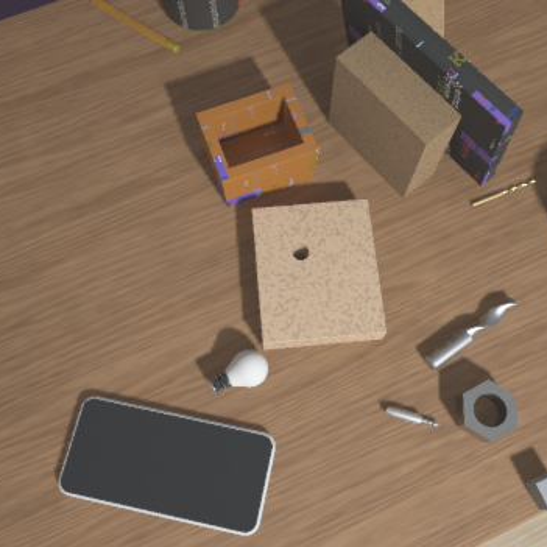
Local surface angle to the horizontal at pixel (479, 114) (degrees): 77
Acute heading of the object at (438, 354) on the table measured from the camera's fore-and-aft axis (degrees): 59
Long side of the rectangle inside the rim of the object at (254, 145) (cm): 6.2
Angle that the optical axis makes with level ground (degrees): 72
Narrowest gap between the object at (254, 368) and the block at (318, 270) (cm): 0.6
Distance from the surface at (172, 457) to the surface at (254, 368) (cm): 8.8
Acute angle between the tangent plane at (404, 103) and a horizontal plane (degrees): 0
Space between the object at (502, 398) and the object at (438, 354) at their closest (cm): 2.4
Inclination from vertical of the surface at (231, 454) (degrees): 90
